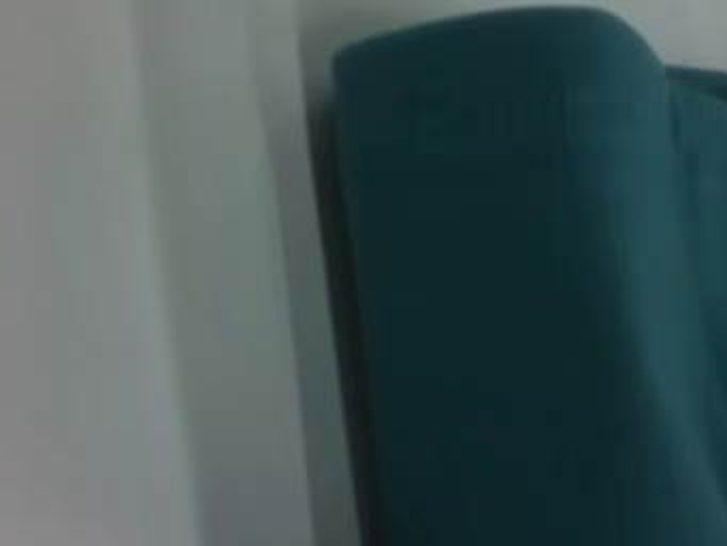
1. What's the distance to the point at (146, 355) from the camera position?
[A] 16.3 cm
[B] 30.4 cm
A
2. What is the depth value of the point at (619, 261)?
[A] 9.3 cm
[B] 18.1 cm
B
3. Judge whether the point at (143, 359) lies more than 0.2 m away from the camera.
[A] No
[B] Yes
A
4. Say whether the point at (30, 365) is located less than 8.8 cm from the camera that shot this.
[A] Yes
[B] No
B
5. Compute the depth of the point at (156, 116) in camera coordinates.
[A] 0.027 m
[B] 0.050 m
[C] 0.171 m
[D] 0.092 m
C
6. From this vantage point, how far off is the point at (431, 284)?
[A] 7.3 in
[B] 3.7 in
A
